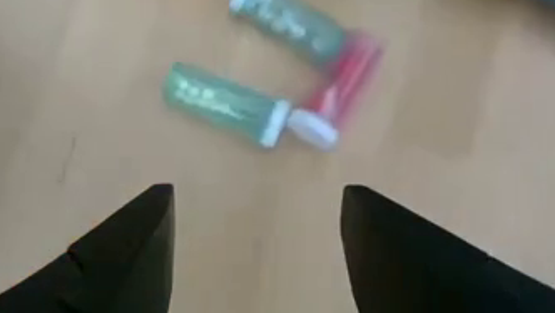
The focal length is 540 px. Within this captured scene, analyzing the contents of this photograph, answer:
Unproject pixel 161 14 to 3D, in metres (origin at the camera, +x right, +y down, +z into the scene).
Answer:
(-0.068, -0.083, 0.306)

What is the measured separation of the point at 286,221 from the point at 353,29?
0.122 meters

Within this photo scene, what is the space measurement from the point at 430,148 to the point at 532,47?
0.096 m

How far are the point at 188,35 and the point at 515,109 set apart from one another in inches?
8.03

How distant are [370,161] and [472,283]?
0.255 metres

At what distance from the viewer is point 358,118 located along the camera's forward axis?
1.070 feet

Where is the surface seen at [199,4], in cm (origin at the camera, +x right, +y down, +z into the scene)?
(-4.6, -9.0, 31.2)

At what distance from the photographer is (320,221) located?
31.4 centimetres

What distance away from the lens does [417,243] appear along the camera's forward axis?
8.3 cm

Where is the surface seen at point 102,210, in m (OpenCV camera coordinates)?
(-0.095, 0.029, 0.287)

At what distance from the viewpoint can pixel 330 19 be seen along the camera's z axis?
0.328m

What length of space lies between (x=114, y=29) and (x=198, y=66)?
53 millimetres

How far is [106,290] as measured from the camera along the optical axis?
0.207ft

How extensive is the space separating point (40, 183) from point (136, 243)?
230 mm

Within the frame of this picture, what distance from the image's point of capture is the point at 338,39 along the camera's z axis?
31.5 cm

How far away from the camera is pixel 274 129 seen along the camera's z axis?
0.295 meters

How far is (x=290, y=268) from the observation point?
307 mm

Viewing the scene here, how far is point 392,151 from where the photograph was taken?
0.328 m
